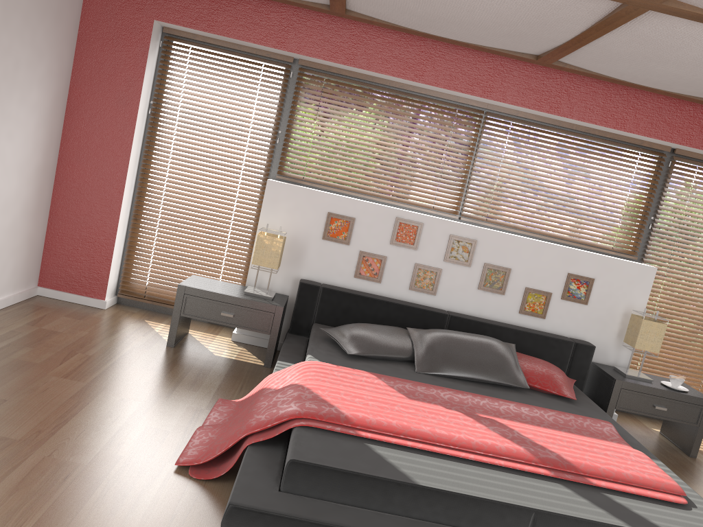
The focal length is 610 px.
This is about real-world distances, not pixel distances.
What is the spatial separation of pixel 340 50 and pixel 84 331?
2569 millimetres

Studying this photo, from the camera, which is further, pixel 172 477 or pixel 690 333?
pixel 690 333

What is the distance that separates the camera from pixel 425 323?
4.28 m

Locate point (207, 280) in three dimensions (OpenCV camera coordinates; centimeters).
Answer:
(-101, 12, 427)

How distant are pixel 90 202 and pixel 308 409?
2.73m

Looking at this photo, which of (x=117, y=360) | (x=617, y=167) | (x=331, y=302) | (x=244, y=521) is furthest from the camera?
(x=617, y=167)

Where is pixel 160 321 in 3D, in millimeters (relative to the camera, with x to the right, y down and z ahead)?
(-1413, 430, 4515)

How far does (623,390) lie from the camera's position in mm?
4102

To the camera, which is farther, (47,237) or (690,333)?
(690,333)

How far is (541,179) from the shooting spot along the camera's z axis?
15.2 feet

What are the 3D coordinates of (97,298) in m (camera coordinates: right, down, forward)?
(-1.88, 0.26, 4.50)

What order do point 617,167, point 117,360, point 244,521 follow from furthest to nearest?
1. point 617,167
2. point 117,360
3. point 244,521

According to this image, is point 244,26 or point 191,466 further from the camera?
point 244,26

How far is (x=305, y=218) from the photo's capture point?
171 inches

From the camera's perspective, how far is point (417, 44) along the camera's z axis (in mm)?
4292

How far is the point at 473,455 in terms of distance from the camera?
8.26 feet

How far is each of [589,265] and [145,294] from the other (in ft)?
10.9

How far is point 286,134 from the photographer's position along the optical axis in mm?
4545

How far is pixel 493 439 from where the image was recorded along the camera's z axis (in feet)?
8.72

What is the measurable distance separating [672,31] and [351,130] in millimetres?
2225

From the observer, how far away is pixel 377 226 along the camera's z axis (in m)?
4.36

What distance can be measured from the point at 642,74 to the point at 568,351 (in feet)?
6.22

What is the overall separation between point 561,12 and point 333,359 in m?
2.18
